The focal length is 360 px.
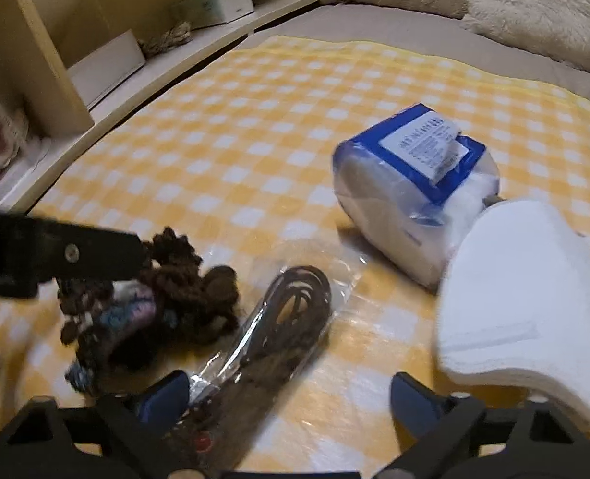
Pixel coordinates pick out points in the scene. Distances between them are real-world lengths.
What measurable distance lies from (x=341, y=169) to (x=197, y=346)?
121 mm

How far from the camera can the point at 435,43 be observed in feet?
1.588

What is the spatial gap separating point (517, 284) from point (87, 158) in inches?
16.17

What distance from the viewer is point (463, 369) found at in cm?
12.8

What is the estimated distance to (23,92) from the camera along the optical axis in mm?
356

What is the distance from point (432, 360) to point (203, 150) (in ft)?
0.859

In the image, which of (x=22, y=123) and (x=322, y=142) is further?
(x=22, y=123)

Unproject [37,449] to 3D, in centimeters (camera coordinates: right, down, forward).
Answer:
(-5.2, 4.0, 4.8)

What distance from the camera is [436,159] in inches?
7.29

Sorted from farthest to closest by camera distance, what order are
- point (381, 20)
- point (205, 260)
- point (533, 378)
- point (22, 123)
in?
1. point (381, 20)
2. point (22, 123)
3. point (205, 260)
4. point (533, 378)

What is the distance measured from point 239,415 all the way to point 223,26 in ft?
2.275

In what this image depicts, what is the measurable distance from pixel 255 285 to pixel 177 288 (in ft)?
0.178

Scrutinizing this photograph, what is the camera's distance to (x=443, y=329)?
0.481 feet

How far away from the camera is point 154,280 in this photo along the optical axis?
163 mm

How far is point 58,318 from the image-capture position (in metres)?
0.206

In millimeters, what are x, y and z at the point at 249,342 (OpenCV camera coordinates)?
(-21, 47, 157)

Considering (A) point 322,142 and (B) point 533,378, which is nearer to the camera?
(B) point 533,378

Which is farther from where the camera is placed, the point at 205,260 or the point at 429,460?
the point at 205,260

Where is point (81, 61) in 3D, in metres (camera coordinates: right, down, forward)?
(-0.303, -0.270, 0.403)

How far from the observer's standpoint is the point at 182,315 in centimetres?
16.4

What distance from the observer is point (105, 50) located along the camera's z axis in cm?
44.4

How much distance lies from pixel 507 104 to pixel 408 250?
11.14 inches

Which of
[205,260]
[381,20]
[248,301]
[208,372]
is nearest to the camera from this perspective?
[208,372]
